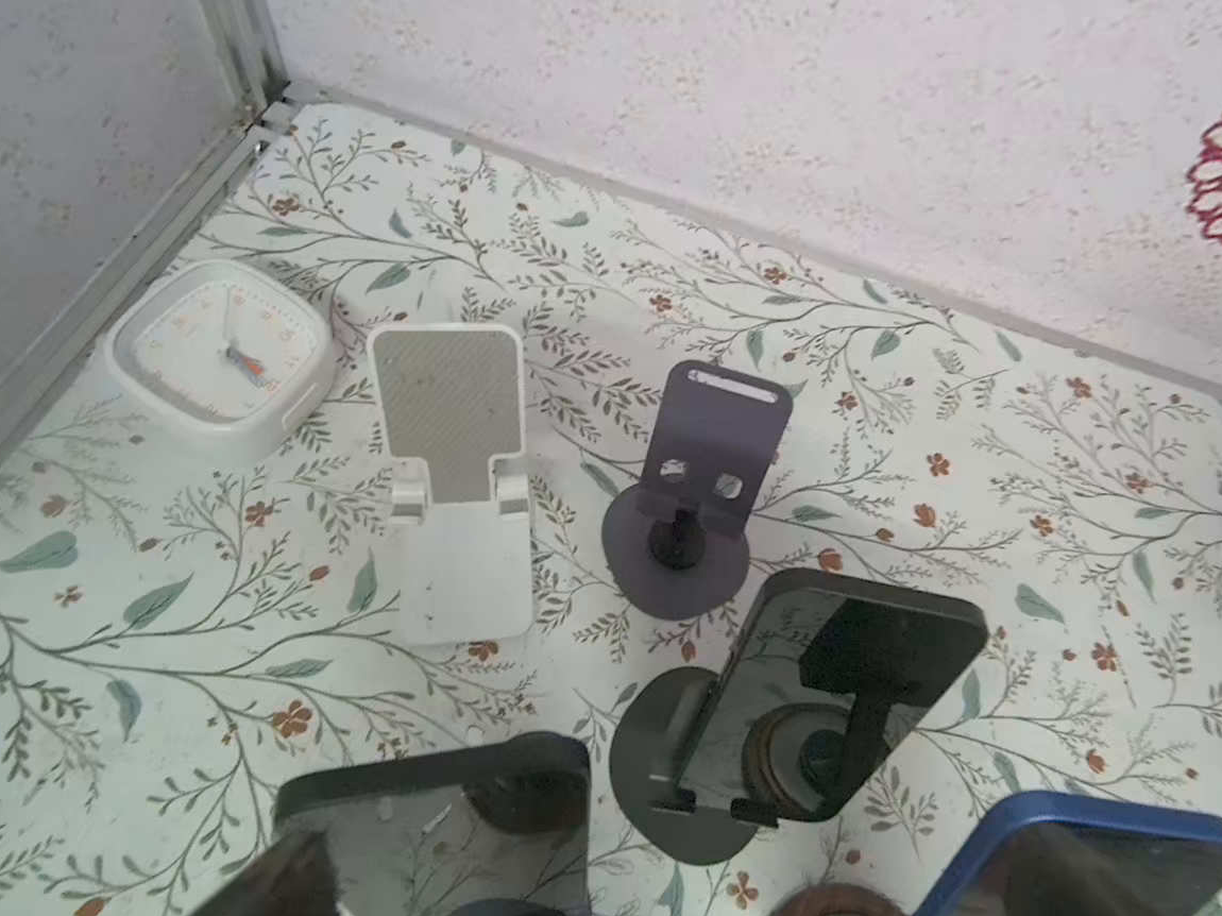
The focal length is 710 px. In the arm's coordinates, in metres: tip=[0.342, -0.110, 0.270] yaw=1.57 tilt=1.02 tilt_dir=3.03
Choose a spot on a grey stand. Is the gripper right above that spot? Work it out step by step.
Grey stand: pixel (701, 836)
Going straight down, the gripper lands at: (585, 904)
Error right in the image: about 0.053 m
Error up in the image: about 0.026 m
Image right, in the arm's axes = (cos(yaw), sin(yaw)) = (cos(1.57), sin(1.57)) = (0.001, 1.000)
Image up, in the arm's axes = (-sin(yaw), cos(yaw)) = (-1.000, 0.001)
Move = error right * image right + error up * image up = 0.053 * (0.001, 1.000) + 0.026 * (-1.000, 0.001) = (-0.026, 0.053) m
Target = tip + move = (0.342, -0.110) + (-0.026, 0.053) = (0.316, -0.057) m
Distance to move = sqrt((-0.026)^2 + 0.053^2) = 0.059 m
Lined up (within 0.02 m)? 0.059 >= 0.02, so no
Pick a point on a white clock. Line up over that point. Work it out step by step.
White clock: pixel (220, 350)
Going straight down, the gripper lands at: (585, 904)
Error right in the image: about -0.212 m
Error up in the image: about 0.242 m
Image right, in the arm's axes = (cos(yaw), sin(yaw)) = (cos(1.57), sin(1.57)) = (0.001, 1.000)
Image up, in the arm's axes = (-sin(yaw), cos(yaw)) = (-1.000, 0.001)
Move = error right * image right + error up * image up = -0.212 * (0.001, 1.000) + 0.242 * (-1.000, 0.001) = (-0.242, -0.212) m
Target = tip + move = (0.342, -0.110) + (-0.242, -0.212) = (0.100, -0.322) m
Distance to move = sqrt((-0.242)^2 + (-0.212)^2) = 0.322 m
Lined up to begin with (within 0.02 m)? 0.322 >= 0.02, so no
